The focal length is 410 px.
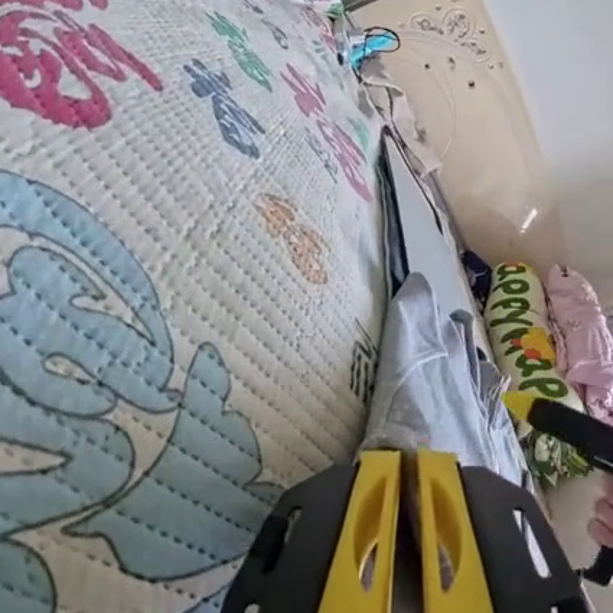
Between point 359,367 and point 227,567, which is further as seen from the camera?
point 359,367

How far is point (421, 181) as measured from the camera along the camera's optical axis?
2.452 meters

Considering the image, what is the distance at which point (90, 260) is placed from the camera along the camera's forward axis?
0.199m

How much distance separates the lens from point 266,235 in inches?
14.24

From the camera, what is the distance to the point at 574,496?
2.112 m

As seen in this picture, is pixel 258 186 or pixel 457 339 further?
pixel 457 339

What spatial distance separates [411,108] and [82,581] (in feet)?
10.220

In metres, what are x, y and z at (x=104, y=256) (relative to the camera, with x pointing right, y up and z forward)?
(-0.105, 0.032, 0.208)

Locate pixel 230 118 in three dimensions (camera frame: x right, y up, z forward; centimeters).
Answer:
(-8.3, 19.4, 41.3)

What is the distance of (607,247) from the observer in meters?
2.994

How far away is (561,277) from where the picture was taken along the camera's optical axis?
2.630m

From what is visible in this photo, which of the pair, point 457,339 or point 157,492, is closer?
point 157,492

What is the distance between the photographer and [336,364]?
1.185ft

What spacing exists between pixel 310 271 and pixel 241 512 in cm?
24.9

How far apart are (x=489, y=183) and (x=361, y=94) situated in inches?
64.81

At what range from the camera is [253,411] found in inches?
9.56

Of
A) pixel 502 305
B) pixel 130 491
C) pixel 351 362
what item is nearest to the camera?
pixel 130 491

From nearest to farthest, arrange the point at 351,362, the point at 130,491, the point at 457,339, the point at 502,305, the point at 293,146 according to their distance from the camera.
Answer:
the point at 130,491, the point at 351,362, the point at 293,146, the point at 457,339, the point at 502,305

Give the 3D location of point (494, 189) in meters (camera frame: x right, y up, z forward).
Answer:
(1.384, 0.992, 2.987)

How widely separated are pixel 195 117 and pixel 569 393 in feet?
7.502

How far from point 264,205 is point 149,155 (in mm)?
134

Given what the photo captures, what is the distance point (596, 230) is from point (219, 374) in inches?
147.10

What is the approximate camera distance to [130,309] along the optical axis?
0.207m
